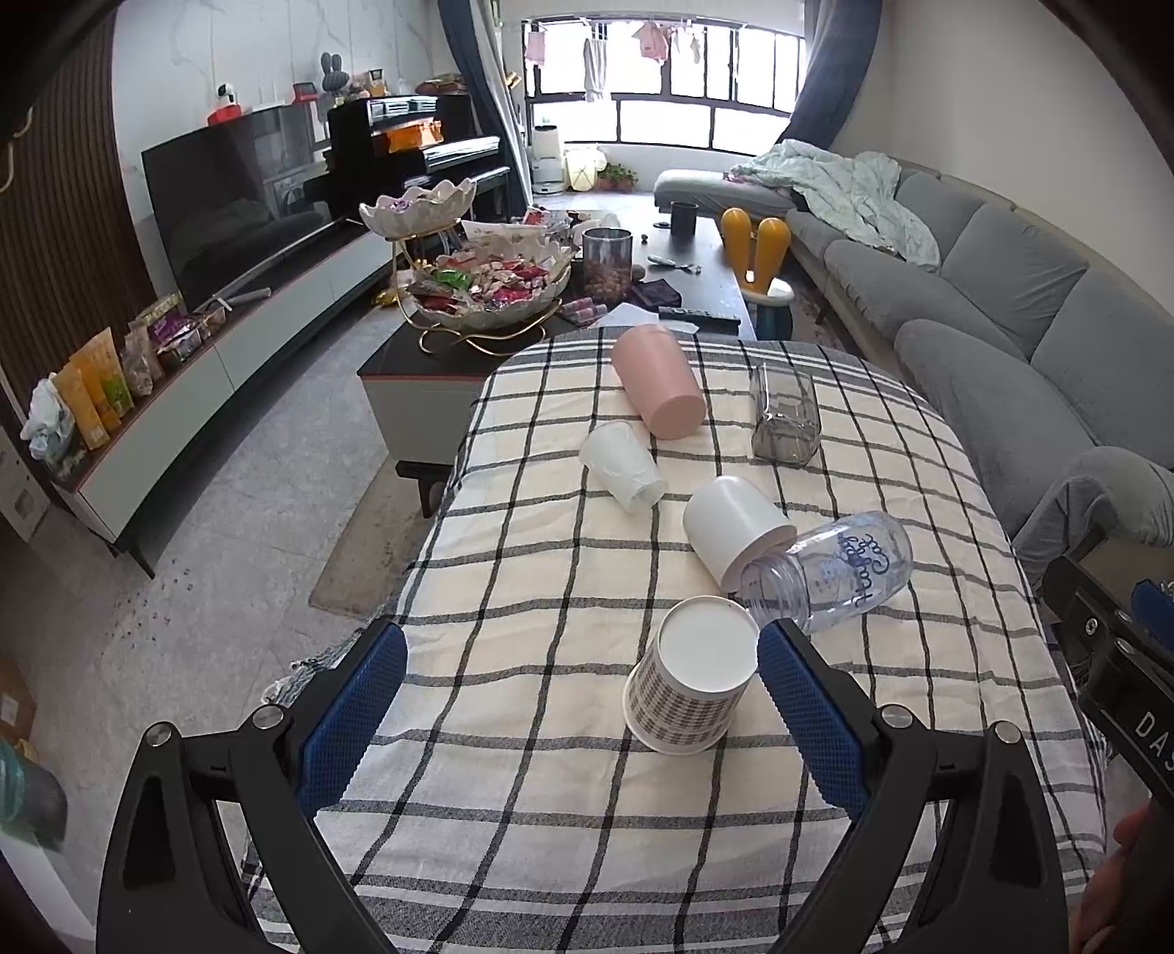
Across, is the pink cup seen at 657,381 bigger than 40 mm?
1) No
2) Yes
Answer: 2)
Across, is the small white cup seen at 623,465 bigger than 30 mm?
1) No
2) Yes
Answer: 2)
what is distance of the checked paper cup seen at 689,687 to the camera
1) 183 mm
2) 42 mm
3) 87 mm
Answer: 1)
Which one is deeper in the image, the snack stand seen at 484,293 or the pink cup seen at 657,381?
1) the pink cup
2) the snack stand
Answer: 2)
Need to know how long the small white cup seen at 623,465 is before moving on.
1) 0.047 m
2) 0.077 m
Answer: 2)
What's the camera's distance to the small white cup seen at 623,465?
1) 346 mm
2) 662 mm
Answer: 1)
